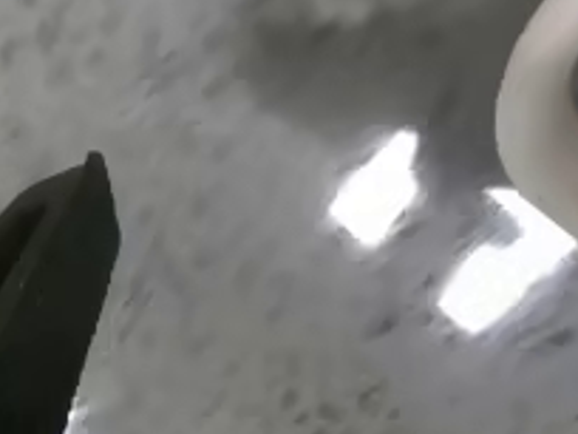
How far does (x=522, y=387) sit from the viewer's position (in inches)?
6.32

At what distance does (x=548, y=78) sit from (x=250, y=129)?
0.060m

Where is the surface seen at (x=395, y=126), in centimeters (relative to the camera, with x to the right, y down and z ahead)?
(1.8, -1.5, 15.0)

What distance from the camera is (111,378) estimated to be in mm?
193

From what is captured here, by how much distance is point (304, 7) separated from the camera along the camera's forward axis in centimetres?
14.8

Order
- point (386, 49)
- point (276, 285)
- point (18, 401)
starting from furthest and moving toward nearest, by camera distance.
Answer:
point (276, 285)
point (386, 49)
point (18, 401)

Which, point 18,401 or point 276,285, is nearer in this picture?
point 18,401

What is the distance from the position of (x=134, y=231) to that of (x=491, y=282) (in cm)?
6.8

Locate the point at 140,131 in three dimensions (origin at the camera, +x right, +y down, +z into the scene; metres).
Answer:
(-0.026, -0.015, 0.168)

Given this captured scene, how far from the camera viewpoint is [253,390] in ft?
0.597

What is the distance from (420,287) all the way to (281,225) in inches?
1.06

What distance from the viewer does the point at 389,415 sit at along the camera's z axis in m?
0.173

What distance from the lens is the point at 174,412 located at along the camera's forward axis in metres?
0.191

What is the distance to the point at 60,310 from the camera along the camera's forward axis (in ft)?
0.366

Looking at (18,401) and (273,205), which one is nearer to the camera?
(18,401)

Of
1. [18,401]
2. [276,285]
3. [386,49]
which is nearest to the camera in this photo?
[18,401]

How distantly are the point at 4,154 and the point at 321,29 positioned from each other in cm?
7.0

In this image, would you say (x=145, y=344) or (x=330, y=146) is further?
(x=145, y=344)

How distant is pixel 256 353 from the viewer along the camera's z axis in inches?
7.00

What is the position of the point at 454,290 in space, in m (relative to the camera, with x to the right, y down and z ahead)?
(0.029, 0.013, 0.158)

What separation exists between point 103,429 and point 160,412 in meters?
0.016

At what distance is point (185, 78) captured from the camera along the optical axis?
0.526 feet

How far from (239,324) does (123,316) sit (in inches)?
0.98
